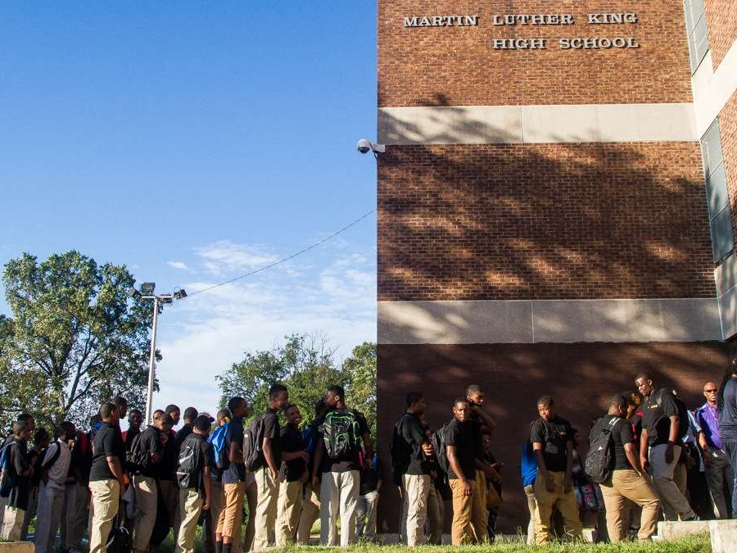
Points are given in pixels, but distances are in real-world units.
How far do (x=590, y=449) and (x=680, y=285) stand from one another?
620 cm

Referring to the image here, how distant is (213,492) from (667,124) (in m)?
10.2

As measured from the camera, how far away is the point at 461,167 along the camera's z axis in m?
14.5

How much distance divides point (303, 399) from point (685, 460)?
138 ft

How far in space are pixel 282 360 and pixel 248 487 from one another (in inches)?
2162

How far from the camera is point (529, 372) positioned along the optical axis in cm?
1355

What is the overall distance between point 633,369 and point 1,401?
107ft

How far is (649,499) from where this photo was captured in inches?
323

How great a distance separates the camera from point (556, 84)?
49.0 feet

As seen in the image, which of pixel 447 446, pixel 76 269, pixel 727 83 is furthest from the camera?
pixel 76 269

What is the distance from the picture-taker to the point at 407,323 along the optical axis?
13.8m

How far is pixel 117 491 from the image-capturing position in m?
8.99

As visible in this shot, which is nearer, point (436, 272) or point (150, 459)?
point (150, 459)

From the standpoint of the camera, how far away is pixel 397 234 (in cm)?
1426

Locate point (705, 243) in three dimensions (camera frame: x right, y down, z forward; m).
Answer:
(5.81, -0.56, 13.98)

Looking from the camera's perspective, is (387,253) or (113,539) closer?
(113,539)

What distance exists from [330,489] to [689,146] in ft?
30.5

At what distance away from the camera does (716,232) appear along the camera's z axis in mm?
13797

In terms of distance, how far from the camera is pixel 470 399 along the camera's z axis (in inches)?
379

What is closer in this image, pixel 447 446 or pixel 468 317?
pixel 447 446

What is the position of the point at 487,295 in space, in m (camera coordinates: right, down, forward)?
(2.04, 0.32, 13.88)

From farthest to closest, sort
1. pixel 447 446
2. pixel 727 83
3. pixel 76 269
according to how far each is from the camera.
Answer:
pixel 76 269
pixel 727 83
pixel 447 446

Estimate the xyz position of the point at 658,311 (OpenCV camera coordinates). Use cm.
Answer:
(492, 60, 1374)
